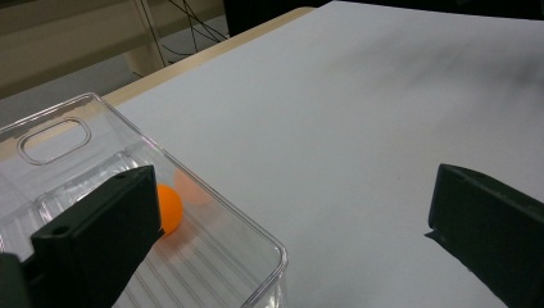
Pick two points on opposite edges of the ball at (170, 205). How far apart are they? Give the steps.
True size ≈ 3.6 cm
Edge pixels: (168, 187), (173, 231)
Size in the image = √((173 − 168)² + (231 − 187)²) = 44 px
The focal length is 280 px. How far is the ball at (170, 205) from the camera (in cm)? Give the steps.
Distance from the camera = focal length × true size / size in the image = 280 × 3.6 / 44 = 22.9 cm
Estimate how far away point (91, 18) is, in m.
0.911
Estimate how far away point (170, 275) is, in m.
0.202
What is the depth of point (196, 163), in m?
0.288
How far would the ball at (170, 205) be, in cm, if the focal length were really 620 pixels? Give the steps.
Distance from the camera = focal length × true size / size in the image = 620 × 3.6 / 44 = 50.7 cm
